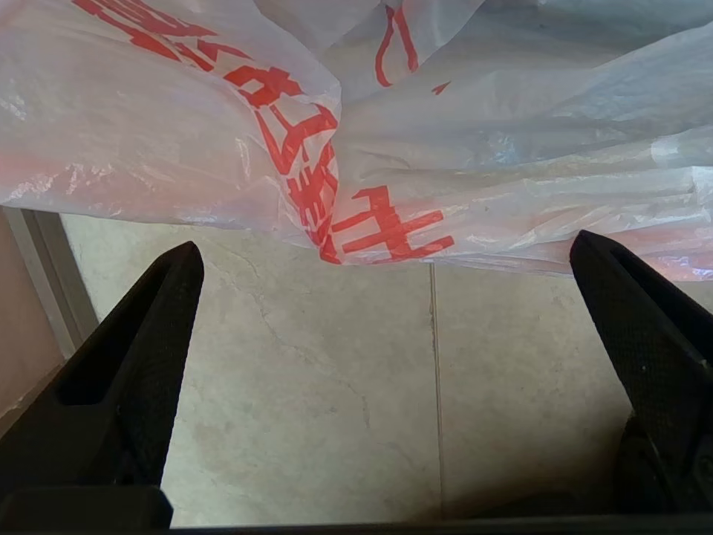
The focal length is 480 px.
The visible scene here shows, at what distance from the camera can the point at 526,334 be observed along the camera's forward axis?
1.264ft

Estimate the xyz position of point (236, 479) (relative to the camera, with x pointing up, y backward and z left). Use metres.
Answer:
(-0.198, -0.447, 0.112)

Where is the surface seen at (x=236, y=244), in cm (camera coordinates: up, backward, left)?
(1.7, -37.2, 9.2)

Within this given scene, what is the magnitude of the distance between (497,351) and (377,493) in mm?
178

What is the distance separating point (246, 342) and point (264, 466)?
12.8 centimetres

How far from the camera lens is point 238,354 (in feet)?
1.317

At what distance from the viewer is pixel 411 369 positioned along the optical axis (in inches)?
15.71

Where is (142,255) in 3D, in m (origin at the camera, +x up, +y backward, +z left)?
(0.010, -0.392, 0.174)

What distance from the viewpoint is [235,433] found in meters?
0.429

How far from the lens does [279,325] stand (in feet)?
1.280

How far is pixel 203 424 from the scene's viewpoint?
42.8 centimetres

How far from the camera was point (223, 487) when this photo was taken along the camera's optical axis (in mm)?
452

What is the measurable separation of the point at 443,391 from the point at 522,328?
0.273 ft

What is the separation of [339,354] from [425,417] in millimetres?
95

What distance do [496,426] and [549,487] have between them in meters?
0.085

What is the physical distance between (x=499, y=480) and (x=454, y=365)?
12.9 centimetres

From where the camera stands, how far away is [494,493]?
441 millimetres

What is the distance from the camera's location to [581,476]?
432 mm
